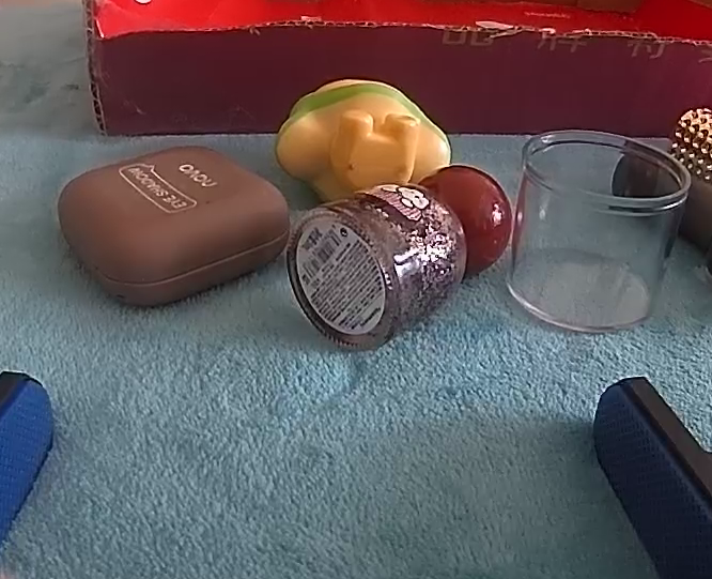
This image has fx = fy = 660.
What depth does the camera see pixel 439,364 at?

0.130 m

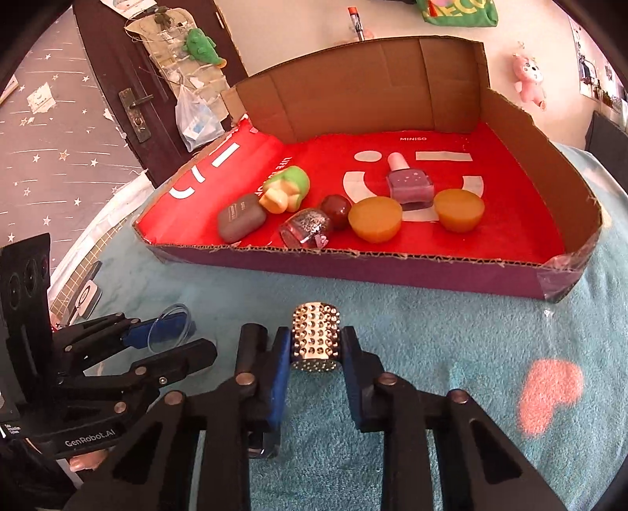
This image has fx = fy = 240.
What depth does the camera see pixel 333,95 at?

0.264 m

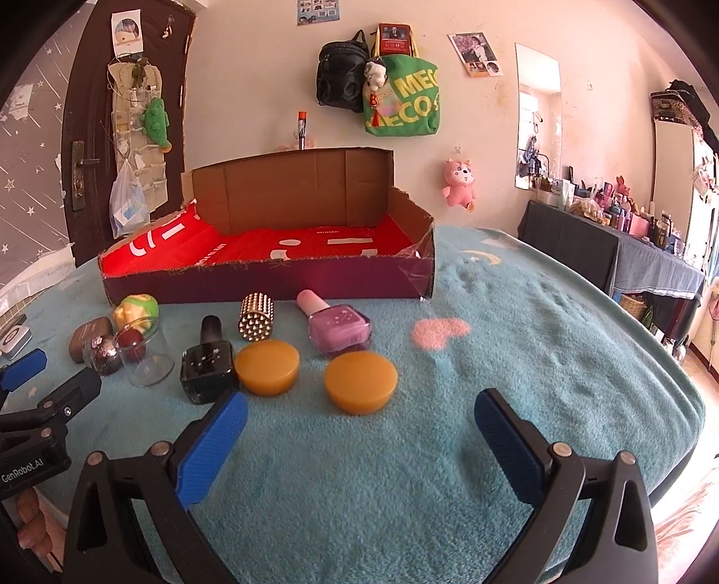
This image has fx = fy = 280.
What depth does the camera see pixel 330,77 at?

0.800 m

